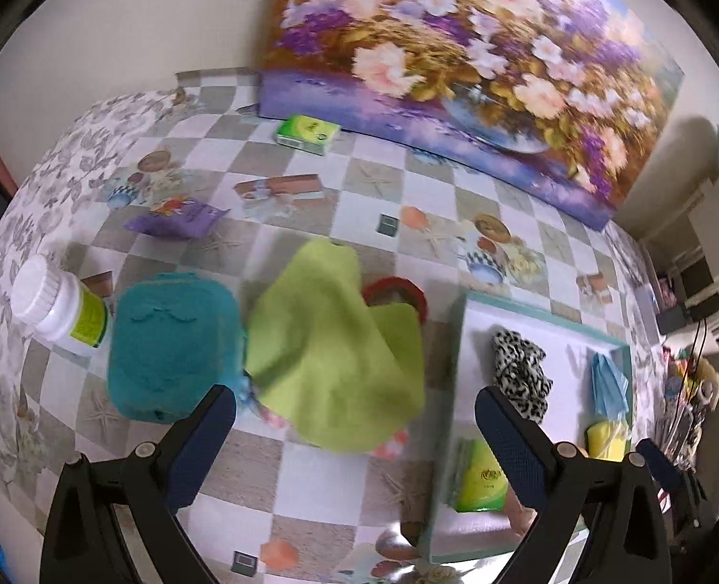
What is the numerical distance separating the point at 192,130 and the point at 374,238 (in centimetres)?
30.6

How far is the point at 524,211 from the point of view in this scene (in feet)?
1.174

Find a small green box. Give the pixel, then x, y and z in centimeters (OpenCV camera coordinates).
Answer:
(307,133), at (-6.0, -18.8, 30.5)

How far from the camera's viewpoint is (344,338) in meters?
0.186

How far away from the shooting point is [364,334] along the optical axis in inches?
7.43

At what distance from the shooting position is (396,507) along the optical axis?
188 millimetres

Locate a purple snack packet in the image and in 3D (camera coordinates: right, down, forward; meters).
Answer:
[176,216], at (-0.162, -0.069, 0.217)

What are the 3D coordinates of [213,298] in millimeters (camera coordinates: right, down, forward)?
(-79, 3, 145)

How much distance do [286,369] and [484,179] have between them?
0.360 m

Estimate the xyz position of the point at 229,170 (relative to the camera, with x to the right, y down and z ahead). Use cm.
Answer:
(-14.8, -14.2, 29.3)

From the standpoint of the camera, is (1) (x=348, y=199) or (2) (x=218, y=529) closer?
(2) (x=218, y=529)

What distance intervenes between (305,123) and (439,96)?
17.1 cm

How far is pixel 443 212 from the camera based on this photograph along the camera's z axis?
12.52 inches

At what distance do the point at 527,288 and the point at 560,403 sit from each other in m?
0.138

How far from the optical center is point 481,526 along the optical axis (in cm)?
18.5

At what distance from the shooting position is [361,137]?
0.353 metres

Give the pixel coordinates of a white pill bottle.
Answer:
(57, 307)

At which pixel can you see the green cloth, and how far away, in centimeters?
(326, 354), 18.1 centimeters

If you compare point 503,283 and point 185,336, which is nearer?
point 185,336

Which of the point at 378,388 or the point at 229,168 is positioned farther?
the point at 229,168

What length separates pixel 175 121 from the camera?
321mm

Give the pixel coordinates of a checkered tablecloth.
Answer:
[307, 483]

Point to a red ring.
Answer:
(404,290)
